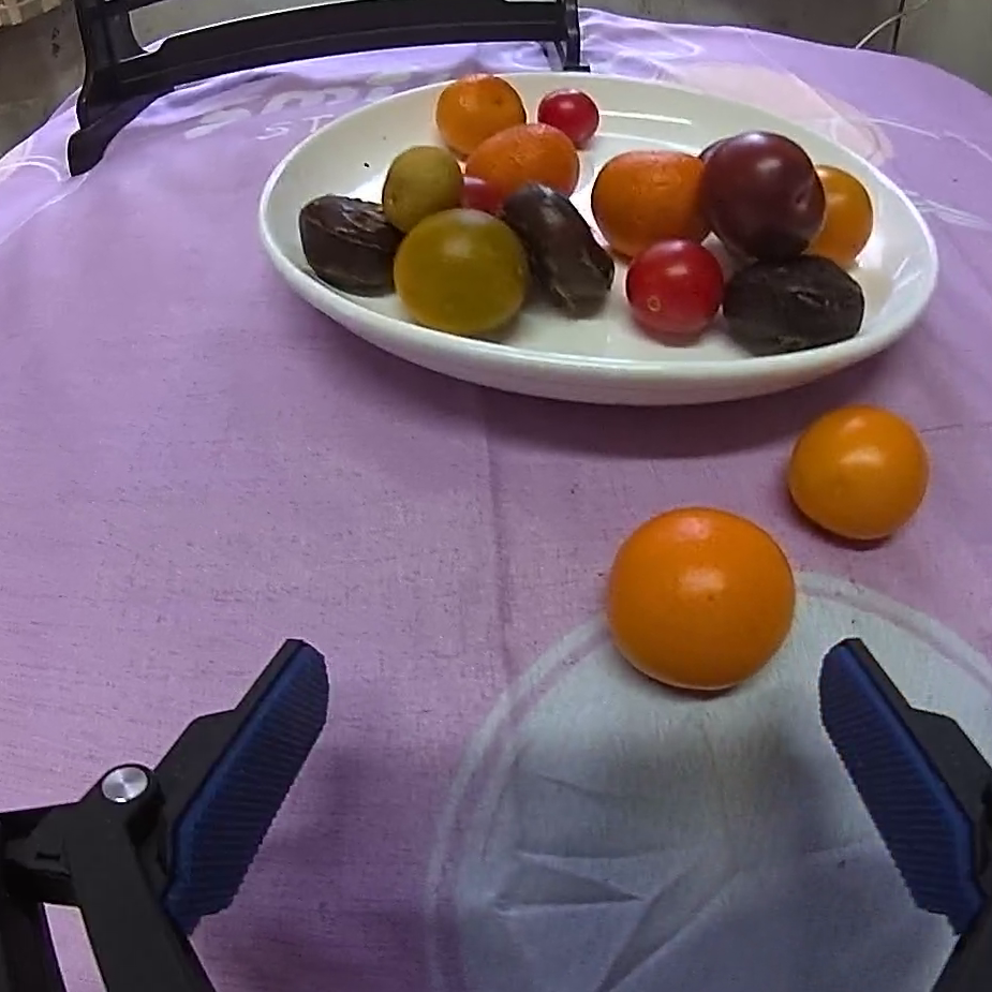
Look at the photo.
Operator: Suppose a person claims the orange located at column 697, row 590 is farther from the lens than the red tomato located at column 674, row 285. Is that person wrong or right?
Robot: wrong
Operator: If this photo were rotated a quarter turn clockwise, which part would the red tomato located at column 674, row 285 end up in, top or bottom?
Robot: bottom
